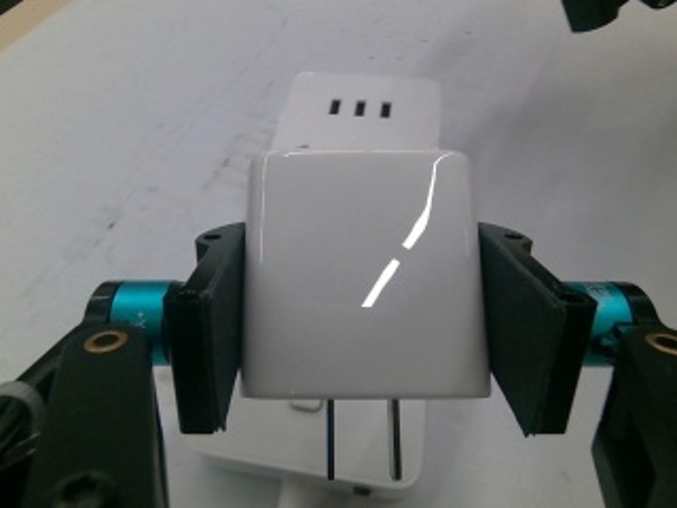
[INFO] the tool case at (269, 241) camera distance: not in frame
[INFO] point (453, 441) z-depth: 19 cm
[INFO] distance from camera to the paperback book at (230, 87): no paperback book in this image
